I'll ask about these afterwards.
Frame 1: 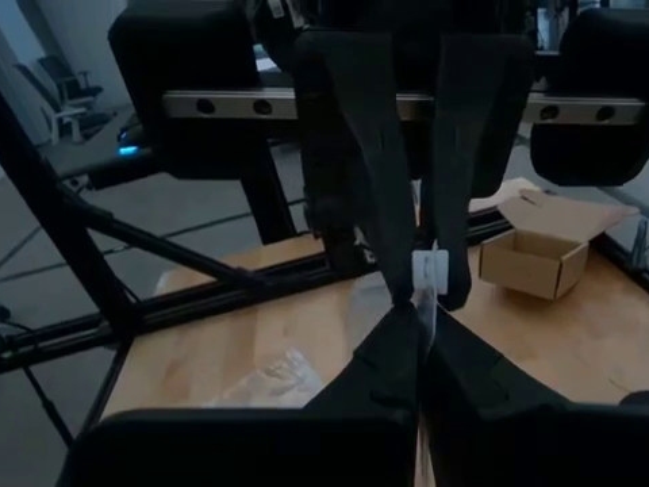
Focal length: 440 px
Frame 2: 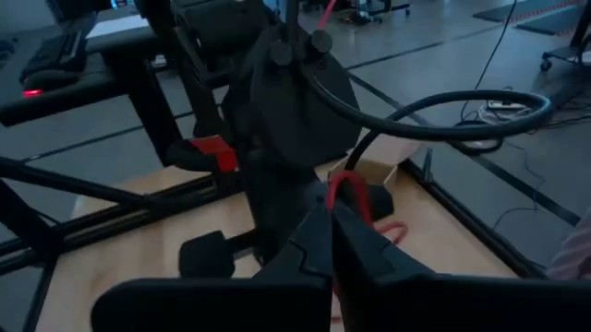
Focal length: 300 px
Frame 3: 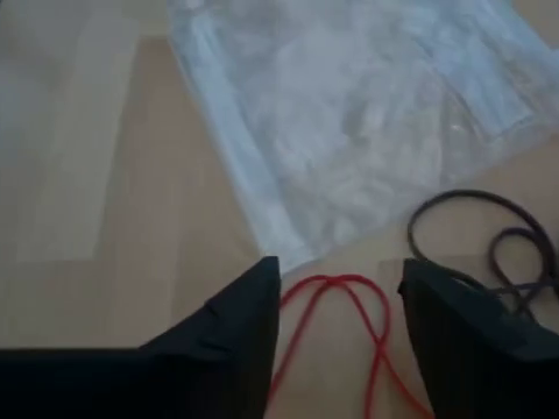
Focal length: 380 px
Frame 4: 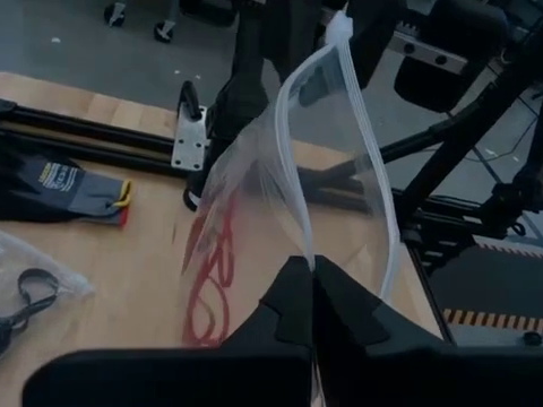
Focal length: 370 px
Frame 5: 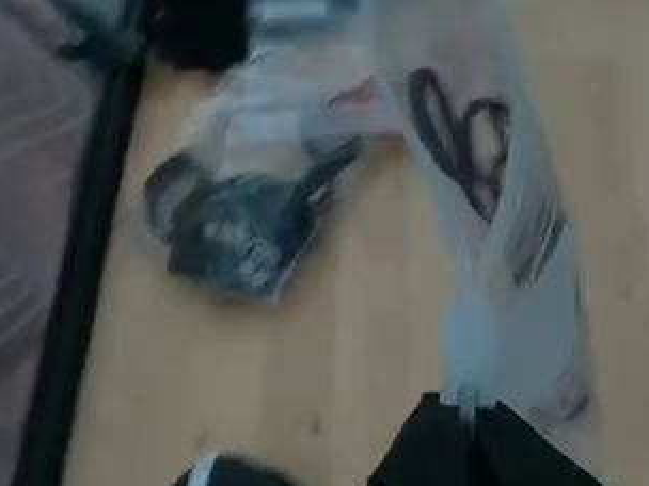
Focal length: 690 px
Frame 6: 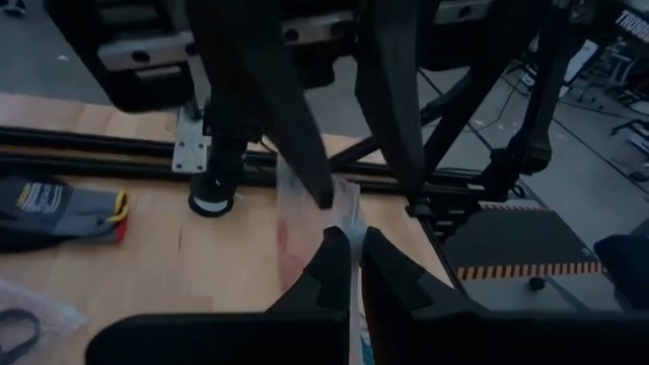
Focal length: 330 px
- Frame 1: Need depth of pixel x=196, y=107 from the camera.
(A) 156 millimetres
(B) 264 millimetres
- A
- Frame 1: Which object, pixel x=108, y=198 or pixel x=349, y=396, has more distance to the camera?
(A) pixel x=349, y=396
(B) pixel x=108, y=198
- B
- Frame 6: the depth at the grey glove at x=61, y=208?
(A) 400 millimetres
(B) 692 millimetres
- A
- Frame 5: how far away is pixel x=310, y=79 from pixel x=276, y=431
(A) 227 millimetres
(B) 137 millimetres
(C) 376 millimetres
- A
